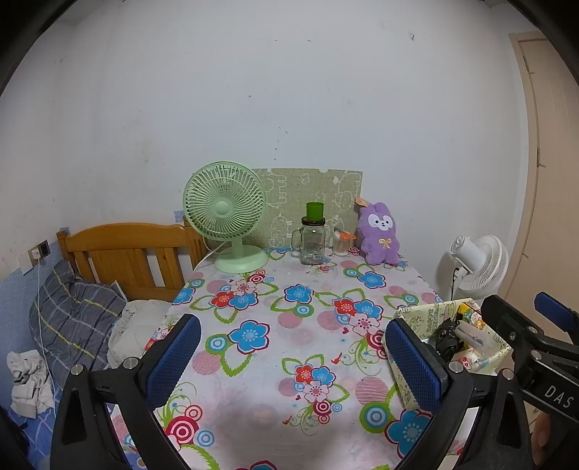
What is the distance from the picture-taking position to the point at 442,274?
890 mm

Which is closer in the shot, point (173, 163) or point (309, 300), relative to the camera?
point (309, 300)

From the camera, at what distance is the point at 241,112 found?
608 millimetres

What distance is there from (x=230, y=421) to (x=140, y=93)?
1.008 metres

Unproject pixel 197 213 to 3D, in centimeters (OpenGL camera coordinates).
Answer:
(-24.0, 9.9, -52.6)

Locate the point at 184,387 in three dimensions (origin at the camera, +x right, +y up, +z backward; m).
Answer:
(-0.180, -0.224, -0.290)

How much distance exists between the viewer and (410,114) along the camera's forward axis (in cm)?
60.5

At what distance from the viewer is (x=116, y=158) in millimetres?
622

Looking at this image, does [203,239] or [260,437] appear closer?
[260,437]

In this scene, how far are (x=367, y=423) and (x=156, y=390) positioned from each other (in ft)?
1.014

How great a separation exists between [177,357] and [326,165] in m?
0.719

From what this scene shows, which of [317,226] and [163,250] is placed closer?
[317,226]

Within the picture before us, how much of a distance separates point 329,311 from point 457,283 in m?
0.648

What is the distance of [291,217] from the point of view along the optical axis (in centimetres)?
76.9

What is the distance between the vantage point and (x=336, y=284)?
0.583 meters

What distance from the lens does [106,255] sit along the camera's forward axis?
0.759m

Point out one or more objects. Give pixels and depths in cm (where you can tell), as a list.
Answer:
- counter (290, 325): 44.6 cm
- floral tablecloth (282, 347): 39.0 cm
- purple plush bunny (378, 233): 67.4 cm
- glass jar (313, 240)
- desk fan (226, 217): 52.6 cm
- patterned box (420, 318): 33.8 cm

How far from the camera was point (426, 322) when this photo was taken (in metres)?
0.341
